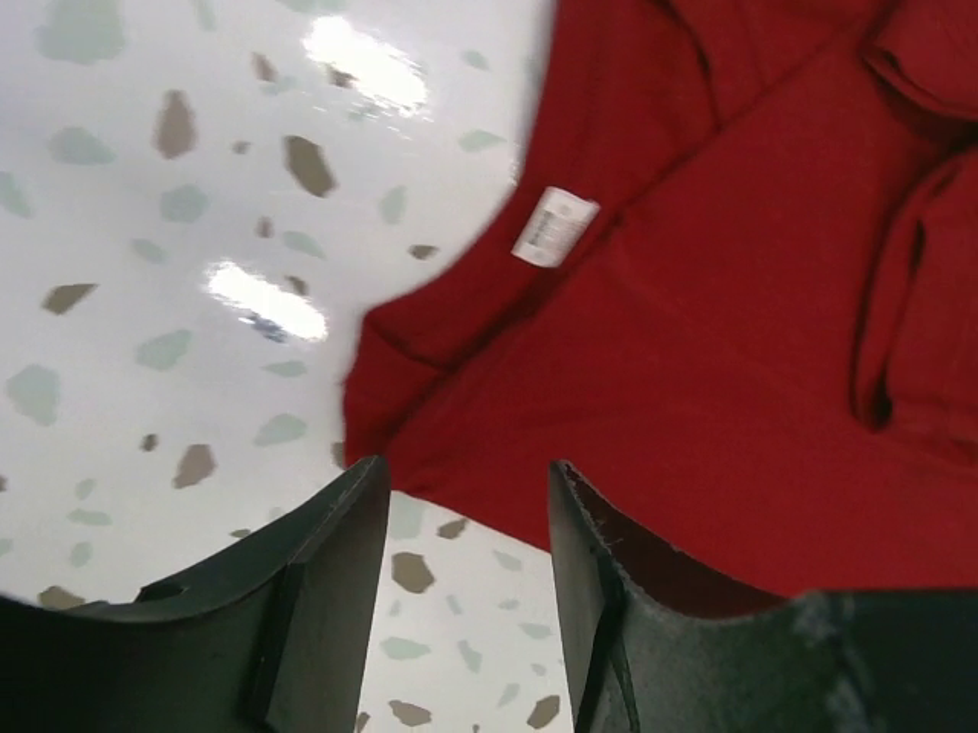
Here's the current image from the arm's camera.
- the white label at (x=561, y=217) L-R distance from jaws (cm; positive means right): 3
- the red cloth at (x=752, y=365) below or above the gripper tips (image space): above
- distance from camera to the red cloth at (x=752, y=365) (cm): 23
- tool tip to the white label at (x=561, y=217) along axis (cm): 10
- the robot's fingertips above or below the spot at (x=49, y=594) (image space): above
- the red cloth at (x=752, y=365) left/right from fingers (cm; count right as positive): 11
